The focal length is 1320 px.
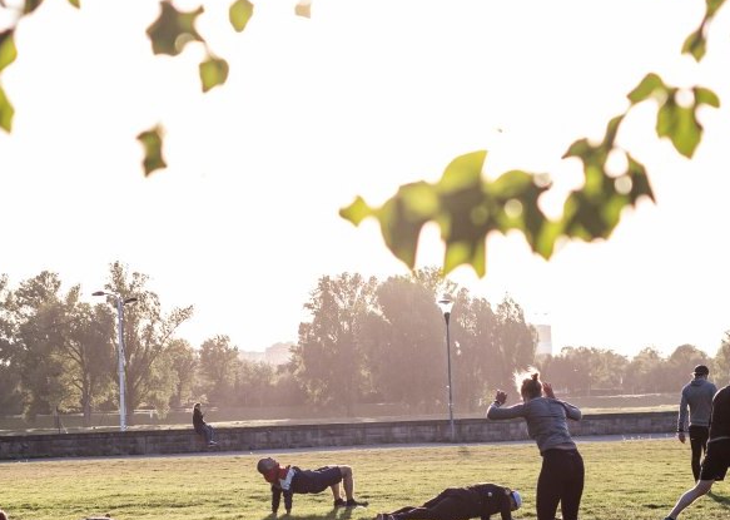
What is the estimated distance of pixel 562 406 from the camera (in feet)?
36.1

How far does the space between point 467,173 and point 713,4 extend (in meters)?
1.41

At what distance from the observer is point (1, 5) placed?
313cm

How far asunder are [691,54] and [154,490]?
19687 millimetres

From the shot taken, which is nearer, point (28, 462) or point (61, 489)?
point (61, 489)

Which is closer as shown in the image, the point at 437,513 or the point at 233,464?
the point at 437,513

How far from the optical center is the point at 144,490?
2267 centimetres

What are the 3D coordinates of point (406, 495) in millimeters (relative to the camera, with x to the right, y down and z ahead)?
(615, 3553, 19976)

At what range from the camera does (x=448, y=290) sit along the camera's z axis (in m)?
68.2

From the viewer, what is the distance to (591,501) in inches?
702

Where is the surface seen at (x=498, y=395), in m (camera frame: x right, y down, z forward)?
(1.21, 1.23, 12.14)

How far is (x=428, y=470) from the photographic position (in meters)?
26.0

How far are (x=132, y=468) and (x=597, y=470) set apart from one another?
40.7 ft

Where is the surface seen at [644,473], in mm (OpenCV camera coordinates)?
(4812, 3689, 23255)

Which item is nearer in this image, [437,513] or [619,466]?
[437,513]

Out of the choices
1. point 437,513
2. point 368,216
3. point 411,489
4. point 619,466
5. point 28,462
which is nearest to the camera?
point 368,216

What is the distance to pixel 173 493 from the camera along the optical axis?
71.1 feet

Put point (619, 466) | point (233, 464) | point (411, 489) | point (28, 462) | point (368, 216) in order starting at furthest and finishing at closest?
point (28, 462)
point (233, 464)
point (619, 466)
point (411, 489)
point (368, 216)

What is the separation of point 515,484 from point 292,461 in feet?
32.7

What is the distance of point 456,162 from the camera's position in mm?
3049

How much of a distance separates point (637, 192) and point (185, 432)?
39795 mm

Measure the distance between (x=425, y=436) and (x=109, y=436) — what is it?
10.1 m

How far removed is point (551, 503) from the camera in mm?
10628
